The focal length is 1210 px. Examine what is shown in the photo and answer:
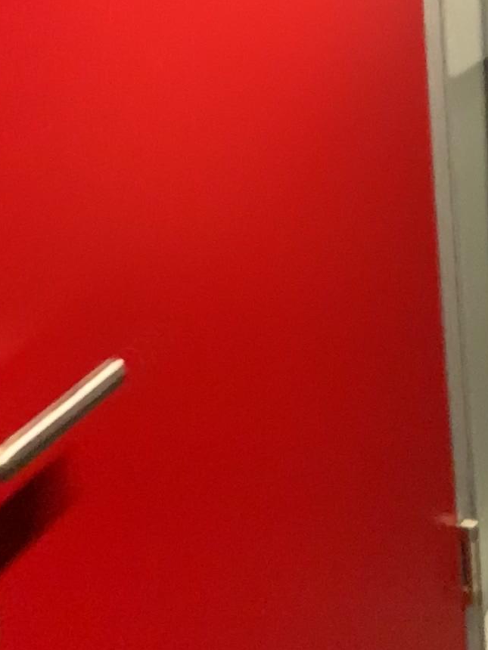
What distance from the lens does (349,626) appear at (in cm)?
133

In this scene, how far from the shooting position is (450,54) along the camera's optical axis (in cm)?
179

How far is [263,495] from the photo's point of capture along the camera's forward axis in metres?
1.12

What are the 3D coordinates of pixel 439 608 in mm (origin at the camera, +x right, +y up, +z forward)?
(250, -362, 1604)

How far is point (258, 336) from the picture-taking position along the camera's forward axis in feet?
3.54

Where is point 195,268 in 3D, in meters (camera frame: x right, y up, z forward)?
(-0.04, 0.05, 0.97)

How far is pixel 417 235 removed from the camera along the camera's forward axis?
1.44m

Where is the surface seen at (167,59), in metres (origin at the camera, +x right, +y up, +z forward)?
(-0.06, 0.20, 0.90)

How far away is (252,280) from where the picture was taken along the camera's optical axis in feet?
3.48

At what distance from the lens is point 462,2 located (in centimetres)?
180

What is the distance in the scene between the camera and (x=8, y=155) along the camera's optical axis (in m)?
0.75

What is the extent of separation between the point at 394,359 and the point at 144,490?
531mm

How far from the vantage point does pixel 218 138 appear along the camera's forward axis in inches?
38.8
